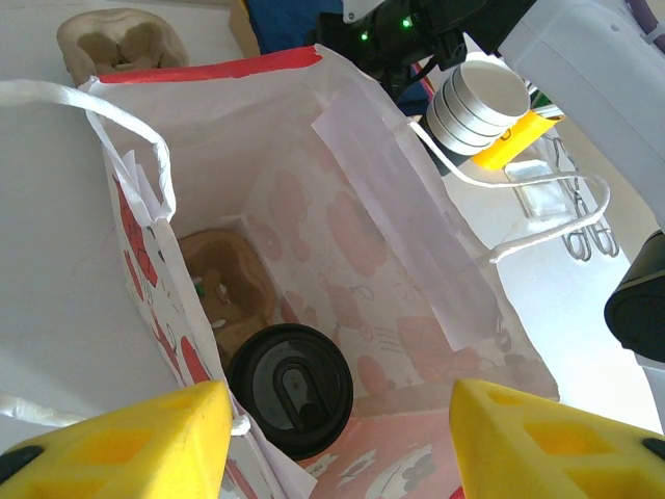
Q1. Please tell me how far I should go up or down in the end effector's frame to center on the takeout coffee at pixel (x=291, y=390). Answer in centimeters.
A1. down: 13.3

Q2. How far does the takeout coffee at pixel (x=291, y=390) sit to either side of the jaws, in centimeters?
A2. left: 3.1

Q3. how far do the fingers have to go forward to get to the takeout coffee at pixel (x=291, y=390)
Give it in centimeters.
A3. 13.7

